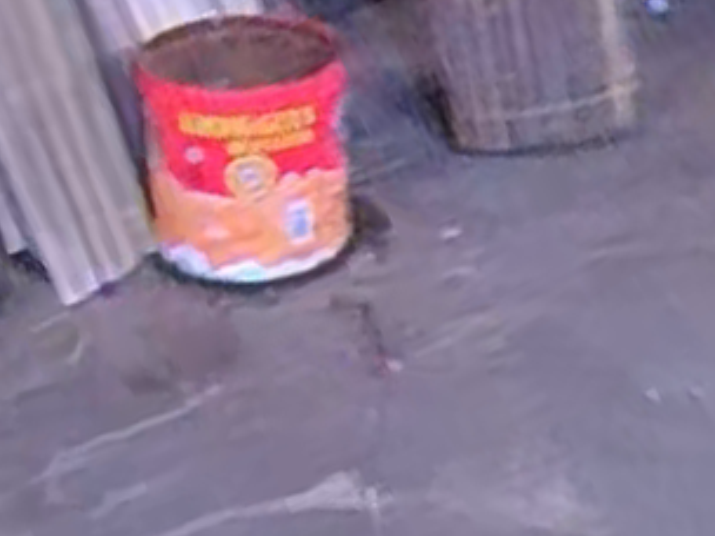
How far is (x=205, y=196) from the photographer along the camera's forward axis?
1.265 metres

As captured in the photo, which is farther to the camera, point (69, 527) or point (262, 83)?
point (262, 83)

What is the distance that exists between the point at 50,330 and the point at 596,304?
1.329 ft

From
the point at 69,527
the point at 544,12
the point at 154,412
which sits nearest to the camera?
the point at 69,527

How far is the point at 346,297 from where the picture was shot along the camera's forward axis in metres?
1.275

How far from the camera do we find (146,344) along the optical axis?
48.68 inches

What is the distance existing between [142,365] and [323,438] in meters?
0.173

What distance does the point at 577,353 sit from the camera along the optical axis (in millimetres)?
1204

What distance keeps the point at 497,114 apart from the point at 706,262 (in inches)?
8.45

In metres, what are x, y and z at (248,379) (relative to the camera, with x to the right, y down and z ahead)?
(-0.076, 0.078, 1.186)

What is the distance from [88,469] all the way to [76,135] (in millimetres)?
362

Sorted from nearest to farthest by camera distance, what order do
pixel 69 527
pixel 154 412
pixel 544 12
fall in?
pixel 69 527, pixel 154 412, pixel 544 12

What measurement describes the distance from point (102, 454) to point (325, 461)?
150 mm

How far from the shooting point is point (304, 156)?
4.154ft

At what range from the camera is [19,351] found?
4.008 ft

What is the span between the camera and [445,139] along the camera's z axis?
1.422 metres

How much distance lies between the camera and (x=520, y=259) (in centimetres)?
131.5

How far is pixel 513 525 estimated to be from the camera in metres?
1.031

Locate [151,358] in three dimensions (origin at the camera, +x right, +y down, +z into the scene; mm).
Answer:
(-147, 65, 1219)

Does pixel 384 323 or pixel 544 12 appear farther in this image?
pixel 544 12

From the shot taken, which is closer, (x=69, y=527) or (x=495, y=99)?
(x=69, y=527)

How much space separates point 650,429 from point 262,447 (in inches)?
10.10

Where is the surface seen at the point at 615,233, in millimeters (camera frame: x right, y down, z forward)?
(206, -27, 1365)
